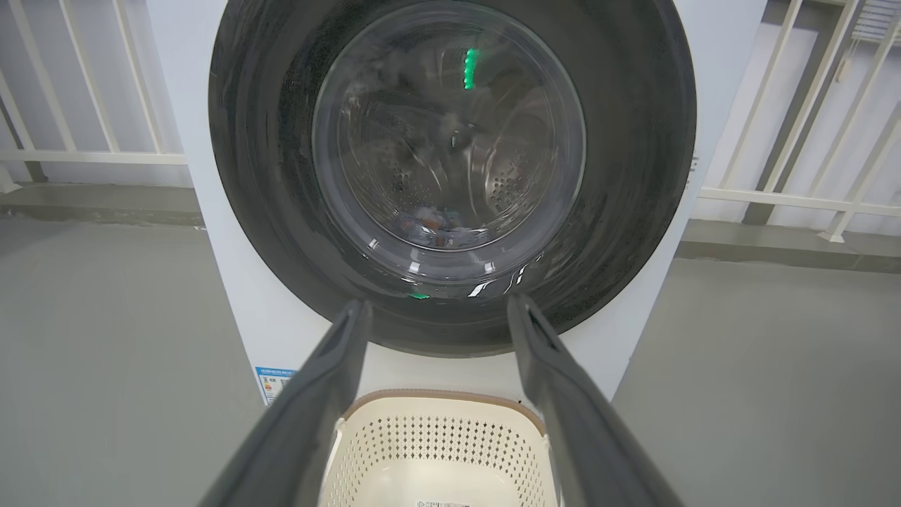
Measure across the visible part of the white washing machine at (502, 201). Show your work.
True span ≈ 54.7 cm
Endpoints: (199, 201), (692, 201)
Span in pixels = 692 - 199 = 493 px
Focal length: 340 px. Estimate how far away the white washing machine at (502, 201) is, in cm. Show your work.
Distance = focal length · true span / span in pixels = 340 · 54.7 / 493 = 37.7 cm
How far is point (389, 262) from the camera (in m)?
0.423
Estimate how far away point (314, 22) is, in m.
0.286
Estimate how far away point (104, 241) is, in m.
1.042
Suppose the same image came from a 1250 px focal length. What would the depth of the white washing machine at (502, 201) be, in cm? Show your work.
Distance = focal length · true span / span in pixels = 1250 · 54.7 / 493 = 138.7 cm
